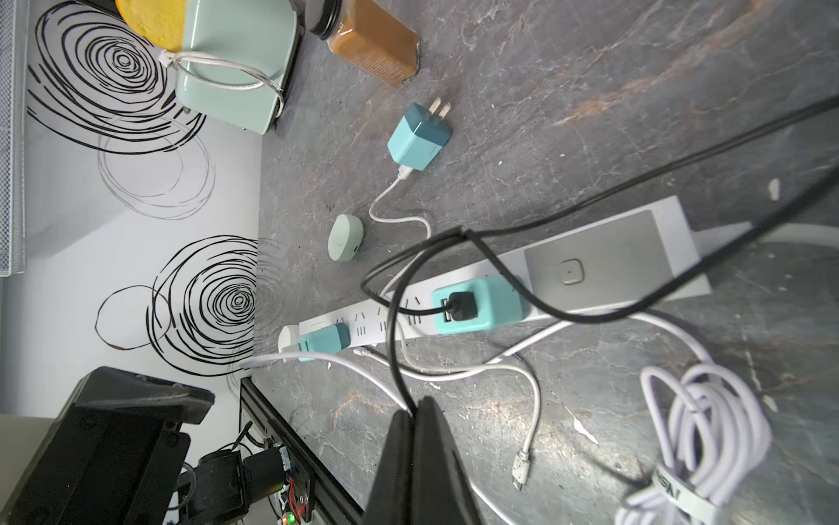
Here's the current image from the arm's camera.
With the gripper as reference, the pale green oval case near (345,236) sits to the left.
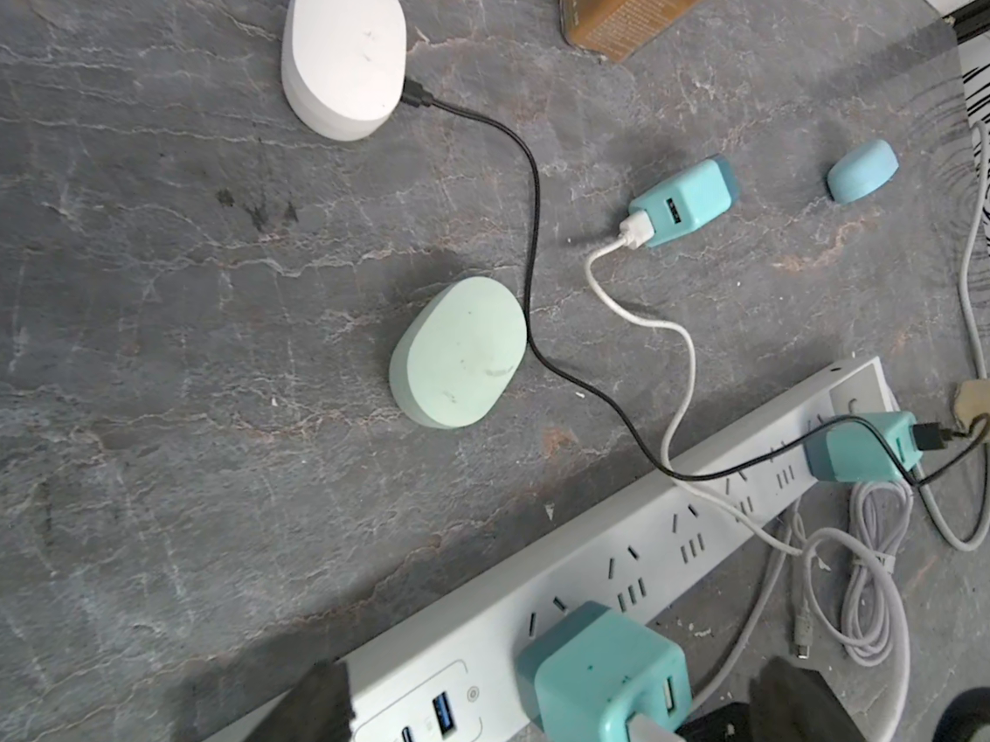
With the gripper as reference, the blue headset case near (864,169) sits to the right.
